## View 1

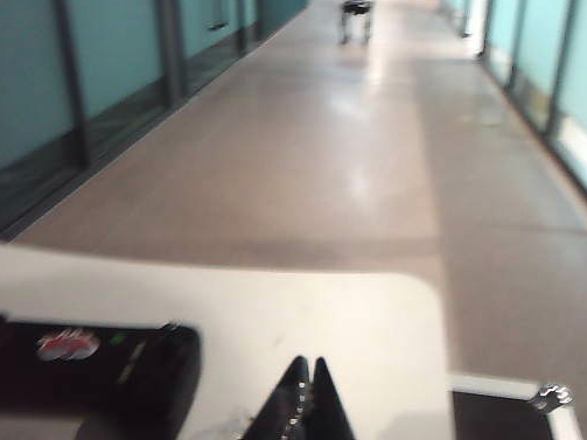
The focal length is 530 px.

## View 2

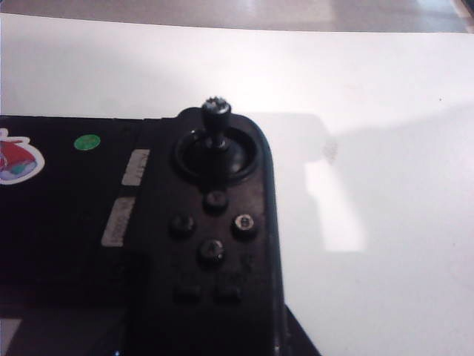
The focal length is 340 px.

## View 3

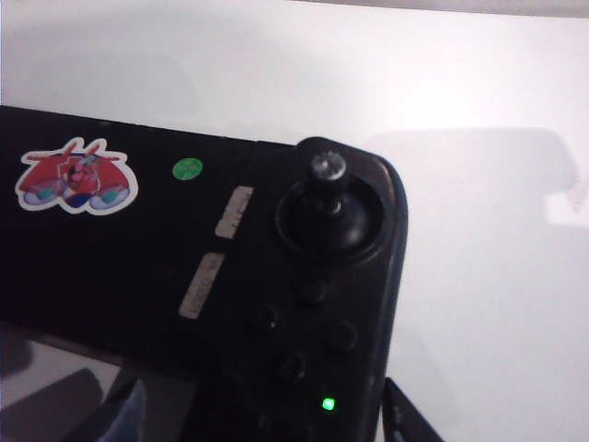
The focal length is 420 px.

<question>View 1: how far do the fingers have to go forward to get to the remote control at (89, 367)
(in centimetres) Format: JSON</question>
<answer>{"result_cm": 20.9}</answer>
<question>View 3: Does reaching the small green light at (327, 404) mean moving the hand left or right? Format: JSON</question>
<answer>{"result": "right"}</answer>
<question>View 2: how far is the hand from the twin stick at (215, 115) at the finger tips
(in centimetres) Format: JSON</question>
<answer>{"result_cm": 5.4}</answer>
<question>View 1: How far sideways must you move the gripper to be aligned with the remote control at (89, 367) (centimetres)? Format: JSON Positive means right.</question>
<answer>{"right_cm": -21.0}</answer>
